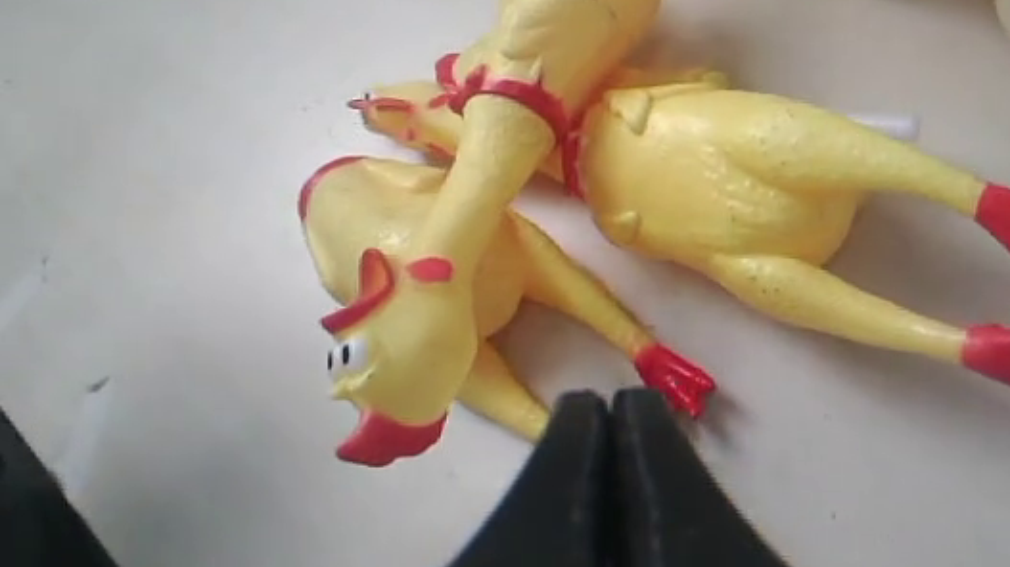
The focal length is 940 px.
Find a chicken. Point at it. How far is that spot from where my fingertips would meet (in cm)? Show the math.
Where the fingertips would meet: at (606, 457), depth ≈ 12.0 cm
Chicken: at (700, 175), depth ≈ 37.8 cm
Ahead = object depth - fingertip depth = 37.8 - 12.0 = 25.8 cm
Right of the fingertips ≈ 3.7 cm
Down from the fingertips ≈ -4.4 cm
Straight-line distance = sqrt(ahead^2 + right^2 + down^2) = sqrt(25.8^2 + 3.7^2 + (-4.4)^2) = 26.4 cm
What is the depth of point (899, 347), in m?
0.346
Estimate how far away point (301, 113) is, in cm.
57.0
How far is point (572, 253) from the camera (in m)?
0.466
